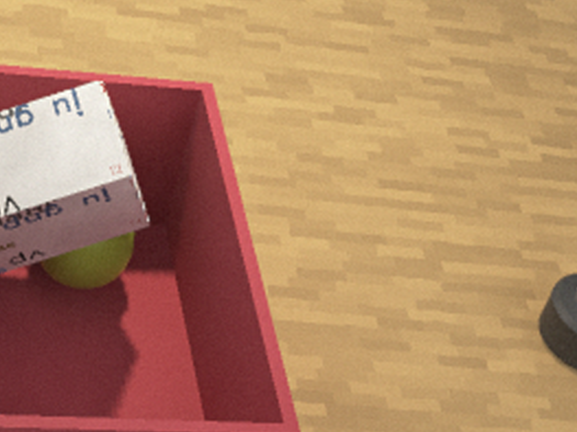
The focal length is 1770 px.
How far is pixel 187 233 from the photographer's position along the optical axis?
114.9 centimetres

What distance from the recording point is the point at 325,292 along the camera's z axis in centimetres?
120.4

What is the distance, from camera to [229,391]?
1034 mm

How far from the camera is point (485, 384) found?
1175mm

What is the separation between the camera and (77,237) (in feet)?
3.53

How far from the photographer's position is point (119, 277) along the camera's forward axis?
1.16m

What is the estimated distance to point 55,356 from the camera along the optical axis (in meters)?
1.09
